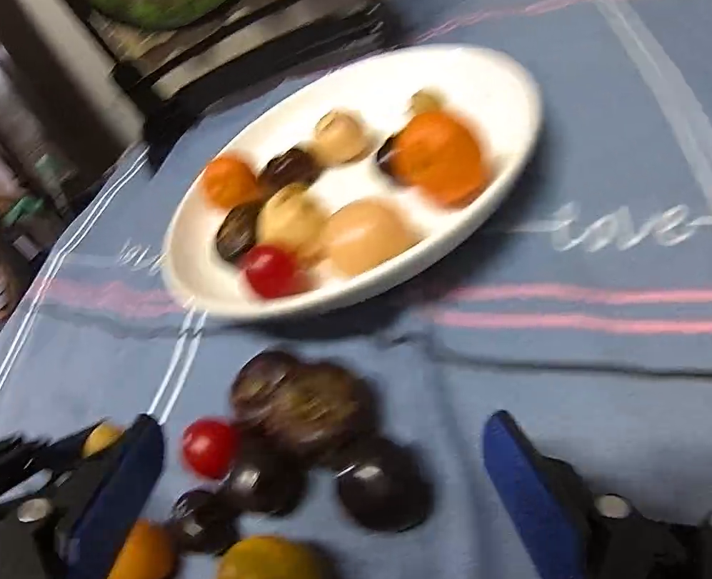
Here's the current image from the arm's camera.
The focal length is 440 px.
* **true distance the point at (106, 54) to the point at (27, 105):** 117.5 centimetres
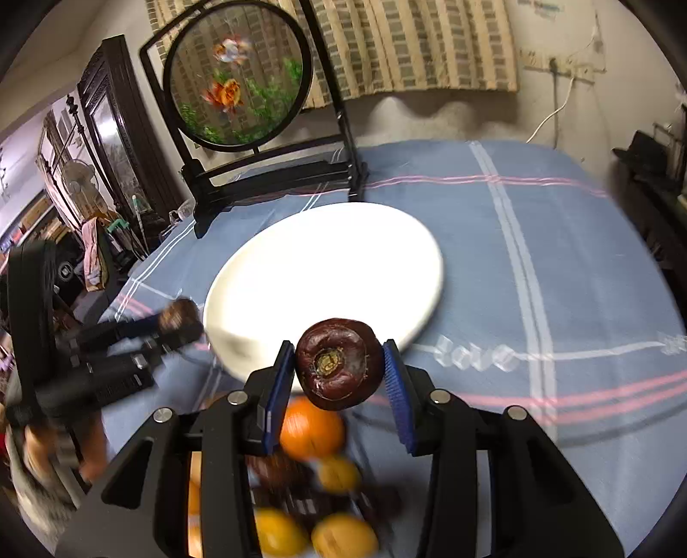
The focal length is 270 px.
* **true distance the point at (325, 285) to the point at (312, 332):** 17.4 centimetres
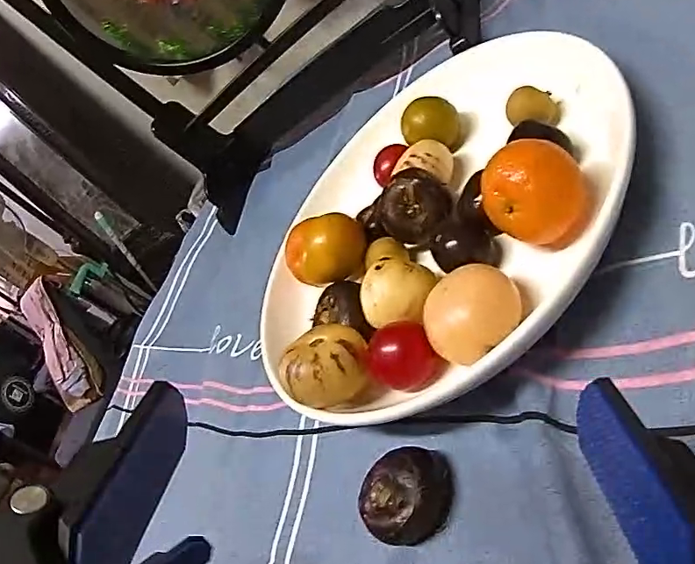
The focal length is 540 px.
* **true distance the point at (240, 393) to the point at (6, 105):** 156.2 centimetres
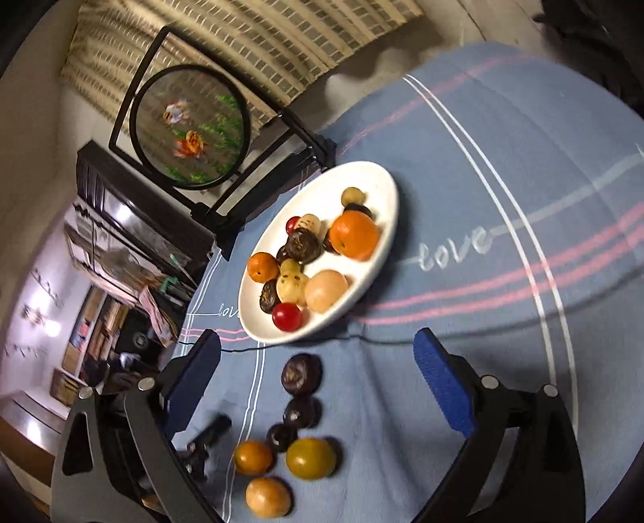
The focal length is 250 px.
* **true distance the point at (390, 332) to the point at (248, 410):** 20.0 centimetres
